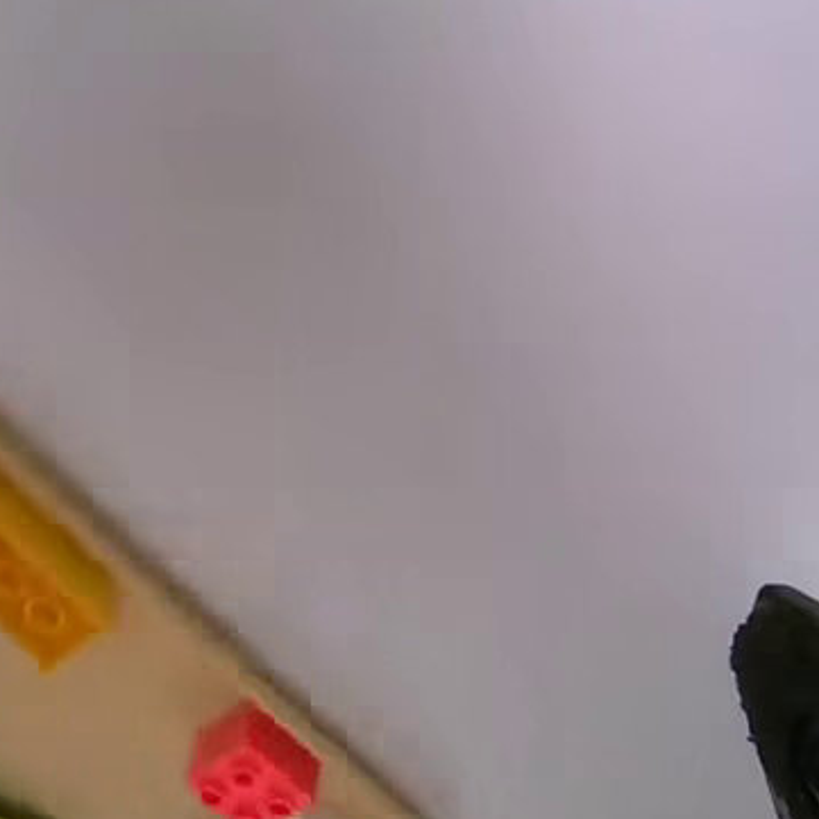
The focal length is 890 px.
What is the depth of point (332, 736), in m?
0.303
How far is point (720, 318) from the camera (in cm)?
22.5
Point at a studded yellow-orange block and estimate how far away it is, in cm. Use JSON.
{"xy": [19, 568], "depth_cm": 26.7}
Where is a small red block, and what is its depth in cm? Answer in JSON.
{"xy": [257, 770], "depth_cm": 28.3}
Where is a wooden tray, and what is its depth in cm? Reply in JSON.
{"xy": [130, 718], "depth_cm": 31.4}
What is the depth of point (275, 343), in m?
0.250
